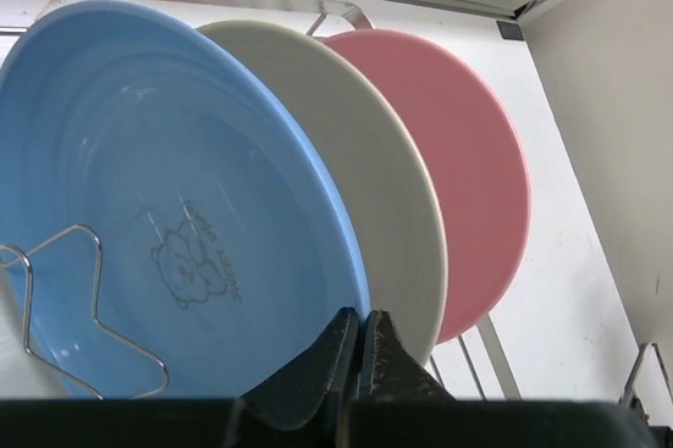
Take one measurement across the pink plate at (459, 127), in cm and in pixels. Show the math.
Real span ≈ 15.8 cm
Edges: (399, 33), (500, 297)
Apparent span = √((500 - 399)² + (297 - 33)²) = 283 px
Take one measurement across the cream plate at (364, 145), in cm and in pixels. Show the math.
Real span ≈ 13.1 cm
Edges: (267, 23), (444, 304)
Apparent span = √((444 - 267)² + (304 - 23)²) = 332 px
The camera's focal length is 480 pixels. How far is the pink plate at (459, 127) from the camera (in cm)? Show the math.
Distance from the camera = focal length × real span / apparent span = 480 × 15.8 / 283 = 26.8 cm
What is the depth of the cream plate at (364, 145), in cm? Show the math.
Distance from the camera = focal length × real span / apparent span = 480 × 13.1 / 332 = 18.9 cm
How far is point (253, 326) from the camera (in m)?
0.181
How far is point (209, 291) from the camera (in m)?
0.186
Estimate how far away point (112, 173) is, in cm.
18.8
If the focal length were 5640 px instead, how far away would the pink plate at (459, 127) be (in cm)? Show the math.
Distance from the camera = focal length × real span / apparent span = 5640 × 15.8 / 283 = 314.9 cm
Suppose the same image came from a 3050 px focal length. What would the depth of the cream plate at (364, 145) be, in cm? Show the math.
Distance from the camera = focal length × real span / apparent span = 3050 × 13.1 / 332 = 120.3 cm
